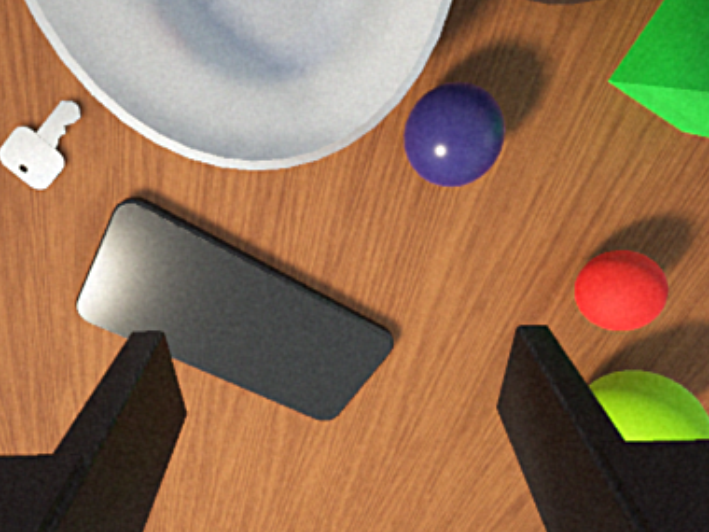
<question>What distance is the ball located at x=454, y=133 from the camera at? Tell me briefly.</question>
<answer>Maybe 163 mm.</answer>
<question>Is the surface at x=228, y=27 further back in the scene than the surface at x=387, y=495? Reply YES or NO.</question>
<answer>NO</answer>
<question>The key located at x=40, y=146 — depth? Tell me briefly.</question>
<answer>Maybe 191 mm.</answer>
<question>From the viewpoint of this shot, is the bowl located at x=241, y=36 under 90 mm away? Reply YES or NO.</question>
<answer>NO</answer>
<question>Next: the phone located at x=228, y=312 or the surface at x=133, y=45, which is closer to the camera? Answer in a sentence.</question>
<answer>The surface at x=133, y=45 is closer.</answer>
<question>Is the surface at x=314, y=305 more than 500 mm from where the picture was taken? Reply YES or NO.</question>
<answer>NO</answer>
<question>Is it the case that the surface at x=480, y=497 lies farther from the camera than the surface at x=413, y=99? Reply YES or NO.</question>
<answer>YES</answer>
